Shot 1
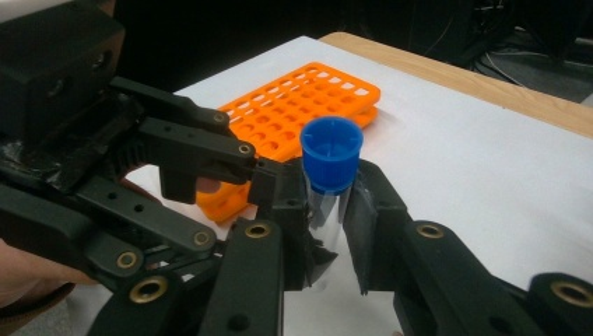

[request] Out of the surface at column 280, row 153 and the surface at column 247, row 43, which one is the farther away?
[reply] surface at column 247, row 43
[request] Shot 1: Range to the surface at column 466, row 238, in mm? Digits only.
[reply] 259
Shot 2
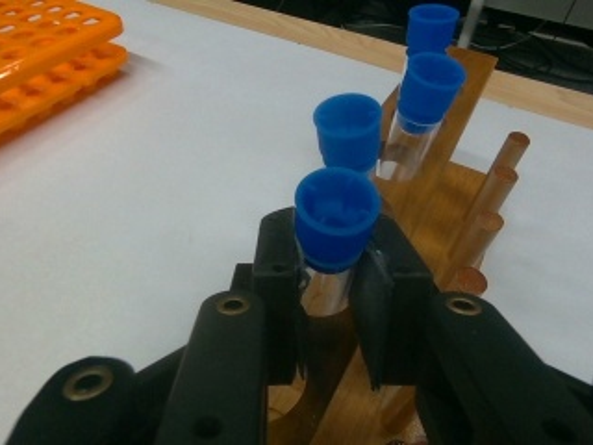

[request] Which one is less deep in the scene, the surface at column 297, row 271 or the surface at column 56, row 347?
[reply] surface at column 297, row 271
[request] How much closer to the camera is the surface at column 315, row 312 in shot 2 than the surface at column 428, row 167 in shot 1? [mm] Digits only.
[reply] 235
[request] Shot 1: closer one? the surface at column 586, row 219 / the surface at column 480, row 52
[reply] surface at column 586, row 219
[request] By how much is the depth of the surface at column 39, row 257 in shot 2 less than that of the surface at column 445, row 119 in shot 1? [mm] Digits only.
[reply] 157
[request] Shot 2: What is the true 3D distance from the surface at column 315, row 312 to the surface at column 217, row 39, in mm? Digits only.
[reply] 375
